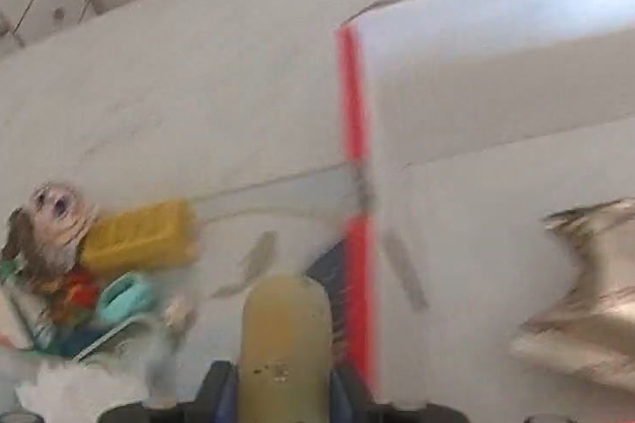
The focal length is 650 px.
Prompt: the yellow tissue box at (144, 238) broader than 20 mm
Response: Yes

